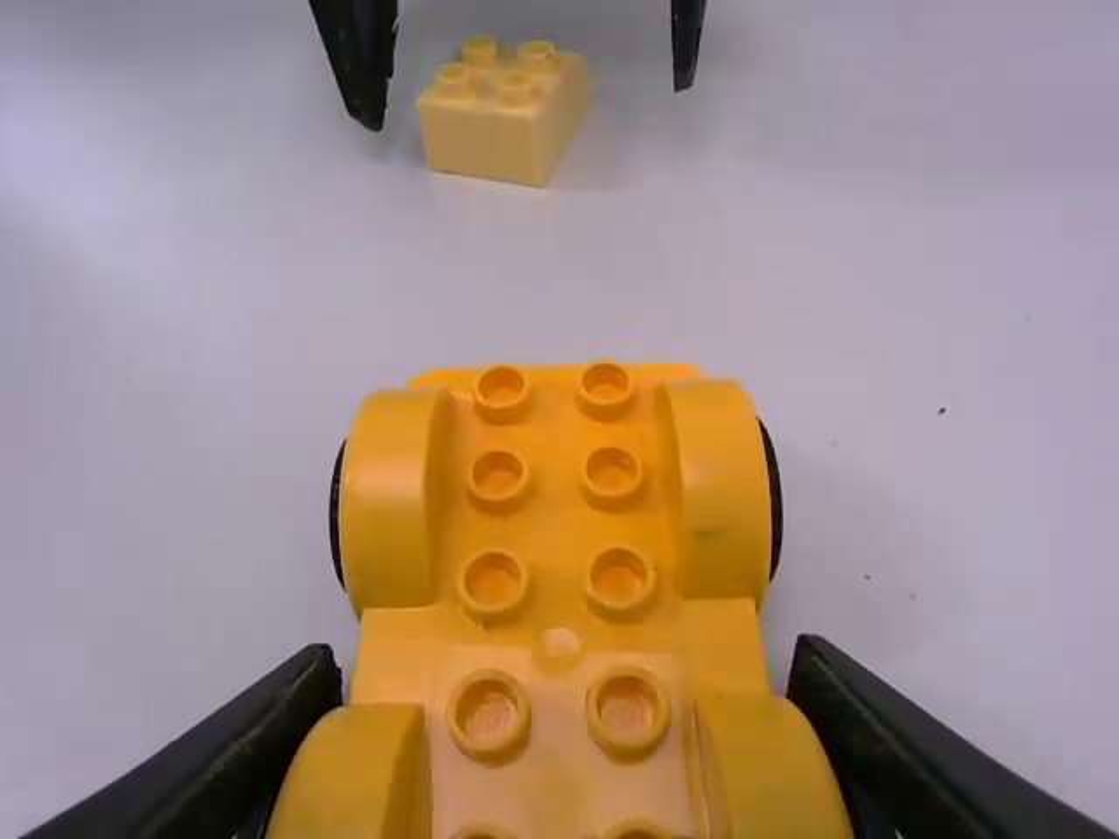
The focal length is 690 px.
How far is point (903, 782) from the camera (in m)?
0.064
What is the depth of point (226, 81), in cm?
22.3
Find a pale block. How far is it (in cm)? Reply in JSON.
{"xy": [488, 131], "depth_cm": 17.2}
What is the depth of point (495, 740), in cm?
8.1
